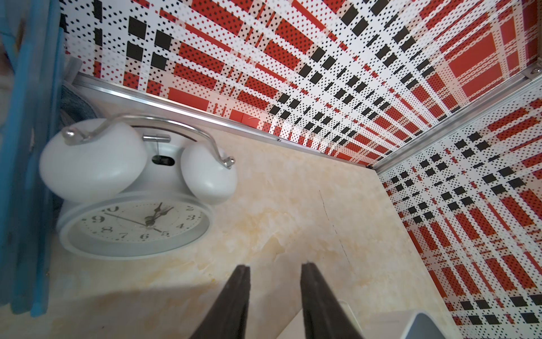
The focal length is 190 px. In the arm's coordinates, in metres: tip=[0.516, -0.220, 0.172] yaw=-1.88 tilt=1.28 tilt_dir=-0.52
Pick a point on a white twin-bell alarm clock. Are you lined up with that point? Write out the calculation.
White twin-bell alarm clock: pixel (140, 181)
Spot straight below the gripper: (185, 315)
Error right in the image: about -0.075 m
Error up in the image: about 0.048 m
Image right, in the arm's axes = (cos(yaw), sin(yaw)) = (cos(-1.88), sin(-1.88)) = (-0.304, -0.953)
Image up, in the arm's axes = (-sin(yaw), cos(yaw)) = (0.953, -0.304)
Move = error right * image right + error up * image up = -0.075 * (-0.304, -0.953) + 0.048 * (0.953, -0.304) = (0.069, 0.057) m
Target = tip + move = (0.516, -0.220) + (0.069, 0.057) = (0.585, -0.163) m
Distance to move = sqrt(0.069^2 + 0.057^2) = 0.089 m
Lined up (within 0.02 m)? 0.089 >= 0.02, so no
